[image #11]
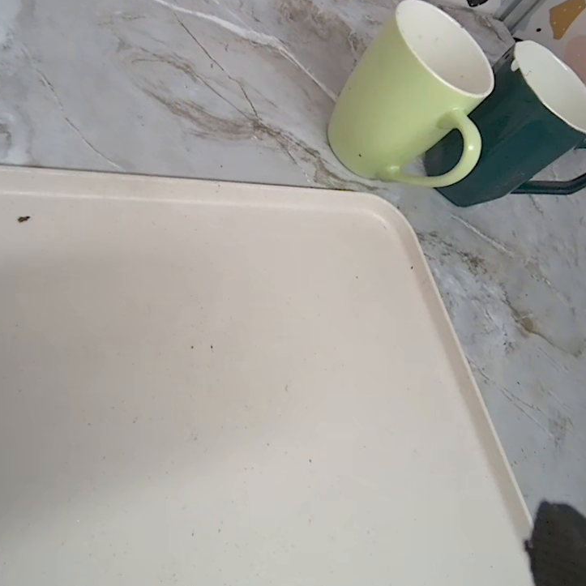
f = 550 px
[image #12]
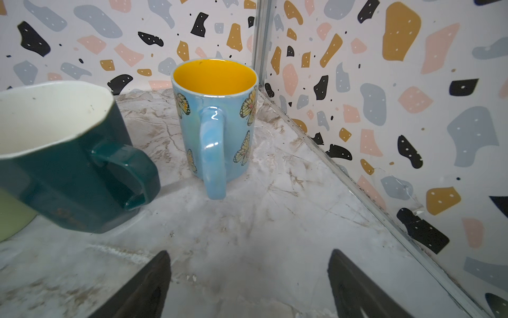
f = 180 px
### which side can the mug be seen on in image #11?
right

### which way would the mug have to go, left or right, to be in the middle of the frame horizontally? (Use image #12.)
right

